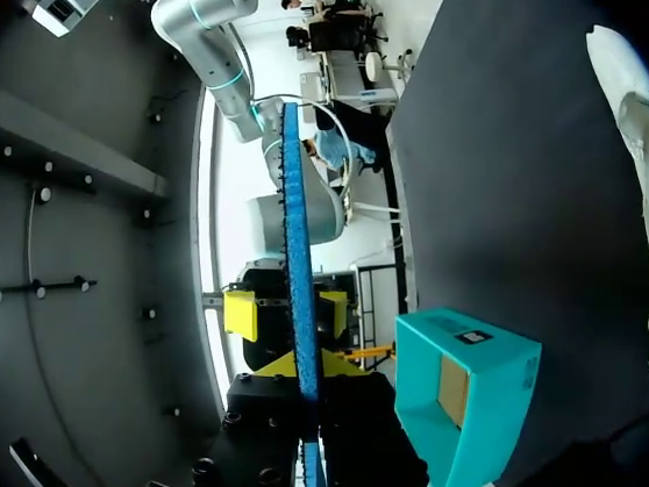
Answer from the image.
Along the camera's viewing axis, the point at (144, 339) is 224.0 cm out.
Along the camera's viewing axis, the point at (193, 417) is 253.4 cm out.
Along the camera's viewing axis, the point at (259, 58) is 325.3 cm out.
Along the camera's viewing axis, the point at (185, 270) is 278.3 cm out.
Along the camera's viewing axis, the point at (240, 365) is 303.8 cm out.
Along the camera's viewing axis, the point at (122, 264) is 210.2 cm out.
